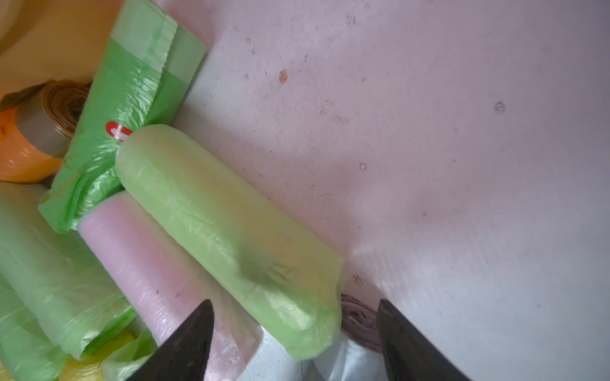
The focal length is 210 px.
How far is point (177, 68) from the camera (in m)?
0.132
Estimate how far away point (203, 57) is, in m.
0.155
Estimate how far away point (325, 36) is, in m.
0.137
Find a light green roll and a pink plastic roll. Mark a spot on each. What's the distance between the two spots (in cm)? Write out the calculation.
Light green roll: pixel (272, 264), depth ≈ 11.0 cm
Pink plastic roll: pixel (162, 279), depth ≈ 12.9 cm
Difference in the image plane ≈ 6.9 cm
Depth difference = 12.9 − 11.0 = 1.9 cm
Distance = √(difference in the image plane² + depth difference²) = √(6.9² + 1.9²) = 7.2 cm
